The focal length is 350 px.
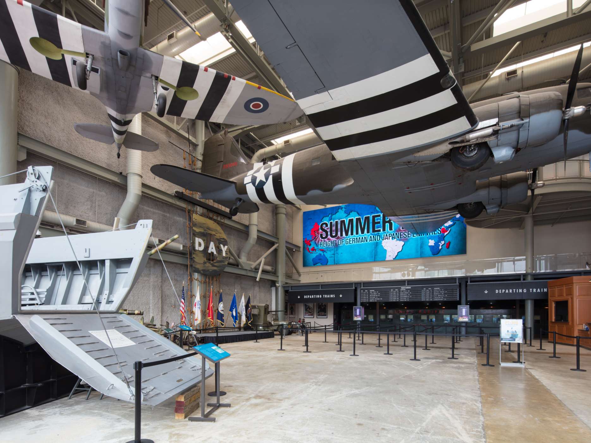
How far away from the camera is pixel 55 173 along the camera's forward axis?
11.2 metres

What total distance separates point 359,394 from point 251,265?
15806 mm

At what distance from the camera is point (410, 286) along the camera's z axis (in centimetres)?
1880

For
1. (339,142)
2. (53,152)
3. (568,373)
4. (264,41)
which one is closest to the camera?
(264,41)

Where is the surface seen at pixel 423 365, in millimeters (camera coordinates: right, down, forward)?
(2998, 3387, 8322)

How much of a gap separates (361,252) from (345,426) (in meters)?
19.9

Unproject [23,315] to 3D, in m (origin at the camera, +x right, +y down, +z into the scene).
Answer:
(-3.22, 1.11, 4.18)

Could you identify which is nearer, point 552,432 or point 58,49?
point 552,432

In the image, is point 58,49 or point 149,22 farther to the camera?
point 149,22

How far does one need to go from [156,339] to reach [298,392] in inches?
94.3

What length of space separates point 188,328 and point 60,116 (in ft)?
26.7

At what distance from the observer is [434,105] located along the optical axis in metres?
5.17

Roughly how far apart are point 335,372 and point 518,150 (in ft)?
18.3

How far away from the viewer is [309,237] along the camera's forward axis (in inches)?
1018

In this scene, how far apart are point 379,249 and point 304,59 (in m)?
19.3

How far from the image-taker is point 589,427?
412 centimetres

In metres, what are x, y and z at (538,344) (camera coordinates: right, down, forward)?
(9.99, 5.06, 14.63)

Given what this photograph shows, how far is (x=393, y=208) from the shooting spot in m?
9.13

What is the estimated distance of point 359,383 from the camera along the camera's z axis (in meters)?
6.24

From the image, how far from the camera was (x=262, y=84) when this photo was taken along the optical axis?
51.3ft

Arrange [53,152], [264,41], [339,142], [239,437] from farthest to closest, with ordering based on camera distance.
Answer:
[53,152] → [339,142] → [264,41] → [239,437]

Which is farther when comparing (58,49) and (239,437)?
(58,49)

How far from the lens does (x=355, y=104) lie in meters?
5.24
